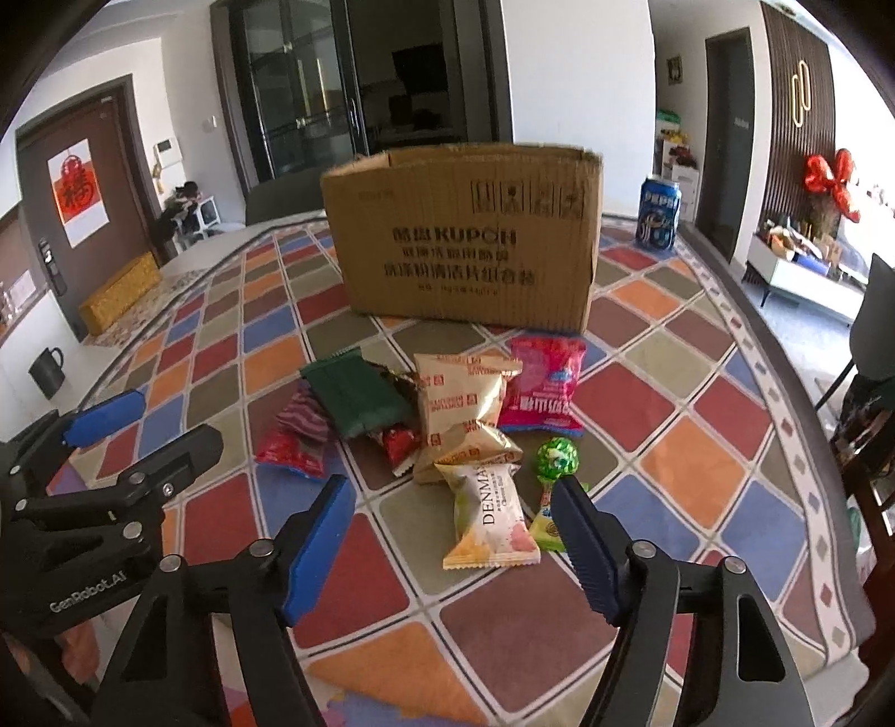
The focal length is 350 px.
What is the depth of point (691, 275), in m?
0.365
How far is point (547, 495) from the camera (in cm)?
17.3
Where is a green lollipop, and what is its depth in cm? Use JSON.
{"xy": [557, 455], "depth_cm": 18.4}
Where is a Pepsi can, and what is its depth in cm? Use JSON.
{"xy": [660, 195], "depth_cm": 35.9}
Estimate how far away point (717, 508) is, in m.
0.159
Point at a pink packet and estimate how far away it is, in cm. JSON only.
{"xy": [538, 395], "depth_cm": 21.6}
